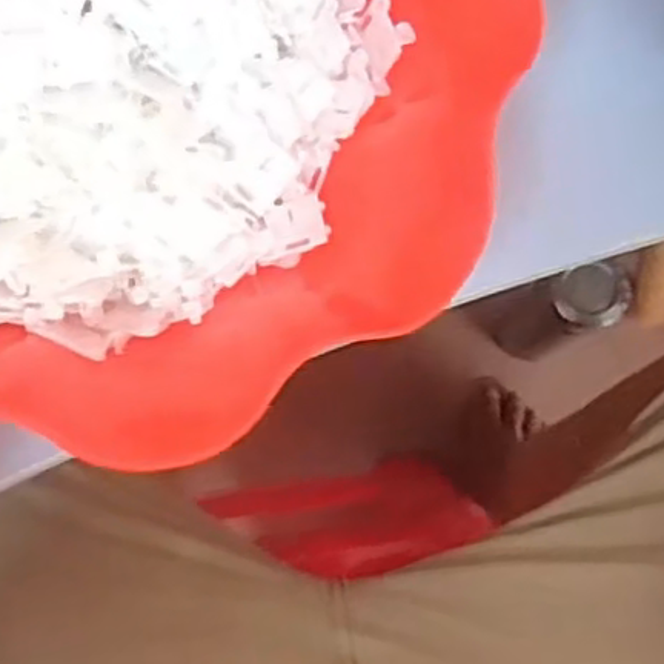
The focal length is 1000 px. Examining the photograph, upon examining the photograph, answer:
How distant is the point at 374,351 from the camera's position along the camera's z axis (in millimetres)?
991

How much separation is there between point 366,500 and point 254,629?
10.89 inches

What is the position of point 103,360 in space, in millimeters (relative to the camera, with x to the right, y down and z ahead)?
(-62, 8, 265)

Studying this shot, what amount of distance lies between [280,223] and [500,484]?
2.325ft

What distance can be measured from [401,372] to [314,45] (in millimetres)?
705

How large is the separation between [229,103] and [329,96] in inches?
1.21

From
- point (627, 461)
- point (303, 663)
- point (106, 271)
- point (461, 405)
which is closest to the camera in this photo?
point (106, 271)

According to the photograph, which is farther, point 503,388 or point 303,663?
point 503,388

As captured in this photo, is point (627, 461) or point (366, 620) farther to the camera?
point (627, 461)

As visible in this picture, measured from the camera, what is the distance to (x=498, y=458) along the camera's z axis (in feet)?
3.157

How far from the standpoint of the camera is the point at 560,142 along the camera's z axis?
12.91 inches

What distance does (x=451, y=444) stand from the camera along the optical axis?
975mm

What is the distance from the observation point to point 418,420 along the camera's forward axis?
0.984 meters

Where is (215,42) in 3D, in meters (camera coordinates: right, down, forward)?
(-0.036, -0.090, 0.306)

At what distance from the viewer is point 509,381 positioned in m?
1.019

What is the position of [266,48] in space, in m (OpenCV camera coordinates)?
(-0.021, -0.088, 0.307)

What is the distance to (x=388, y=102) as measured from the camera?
11.61 inches

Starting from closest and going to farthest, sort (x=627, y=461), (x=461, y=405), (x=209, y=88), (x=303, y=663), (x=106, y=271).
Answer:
(x=106, y=271)
(x=209, y=88)
(x=303, y=663)
(x=627, y=461)
(x=461, y=405)

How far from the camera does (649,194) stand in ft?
1.072

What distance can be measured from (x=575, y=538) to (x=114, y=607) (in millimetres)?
209

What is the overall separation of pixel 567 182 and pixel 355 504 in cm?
40.5

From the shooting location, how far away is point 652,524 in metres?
0.471

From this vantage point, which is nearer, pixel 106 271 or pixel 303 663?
pixel 106 271
